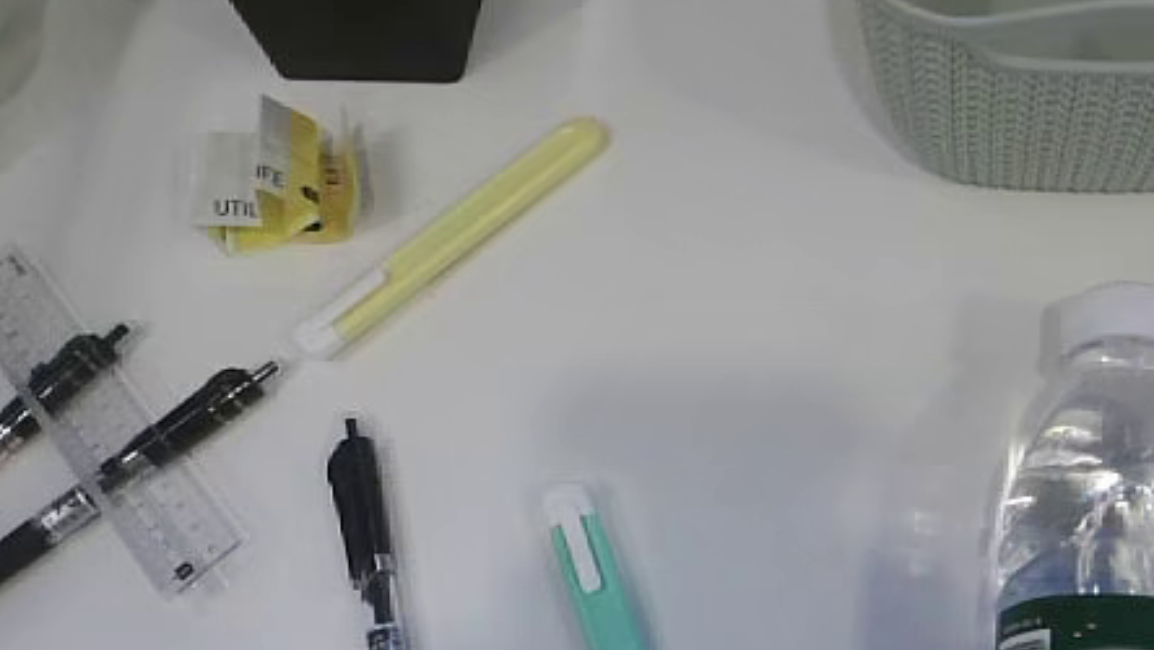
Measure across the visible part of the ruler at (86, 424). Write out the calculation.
True span: about 3.2 cm
Opposite edges: (56, 446), (134, 390)
Span in pixels = sqrt((134 - 56)^2 + (446 - 390)^2) = 96 px
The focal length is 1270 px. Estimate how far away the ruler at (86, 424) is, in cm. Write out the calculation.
Depth = focal length * true span / span in pixels = 1270 * 3.2 / 96 = 42.3 cm
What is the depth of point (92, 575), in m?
0.42
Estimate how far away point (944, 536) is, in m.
0.38
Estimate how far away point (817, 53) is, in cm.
44.7
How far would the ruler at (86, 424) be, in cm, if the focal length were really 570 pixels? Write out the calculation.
Depth = focal length * true span / span in pixels = 570 * 3.2 / 96 = 19.0 cm
